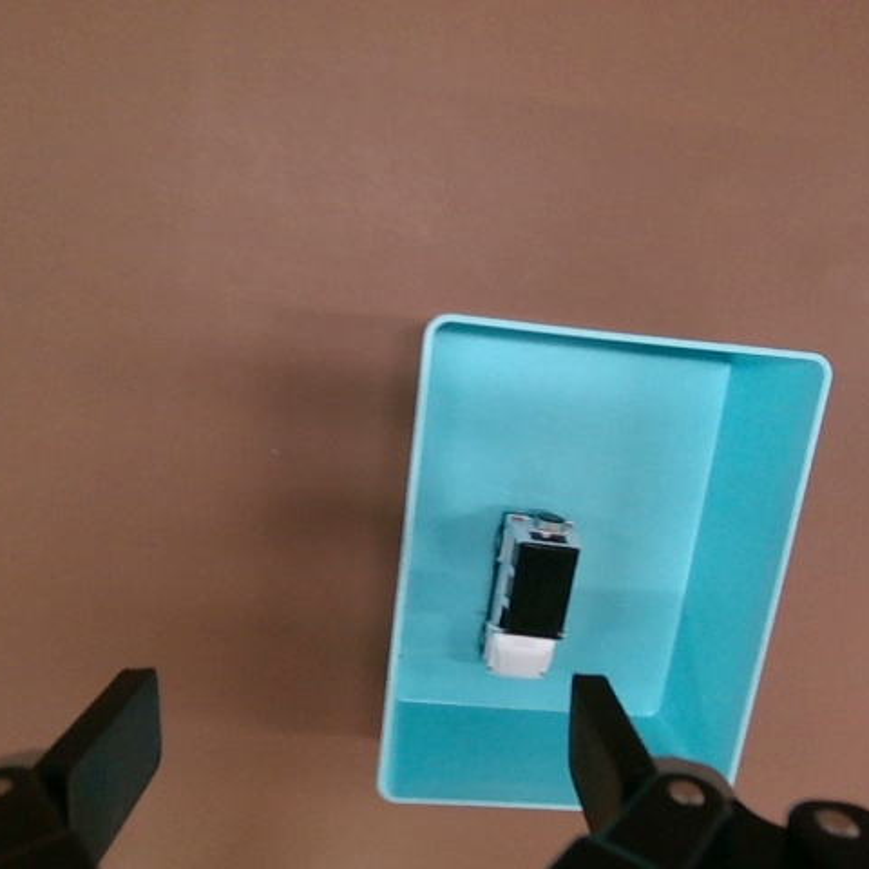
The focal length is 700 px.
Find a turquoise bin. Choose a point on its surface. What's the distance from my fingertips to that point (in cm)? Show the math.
Where the fingertips would meet: at (371, 692), depth ≈ 16.4 cm
Turquoise bin: at (668, 444), depth ≈ 52.2 cm
Ahead = object depth − fingertip depth = 52.2 − 16.4 = 35.8 cm
Right of the fingertips ≈ 19.9 cm
Down from the fingertips ≈ -5.4 cm
Total distance = √(ahead² + right² + down²) = √(35.8² + 19.9² + (-5.4)²) = 41.3 cm
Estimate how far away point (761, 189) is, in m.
0.486
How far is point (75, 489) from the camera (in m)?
0.510
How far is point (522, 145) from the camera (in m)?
0.473
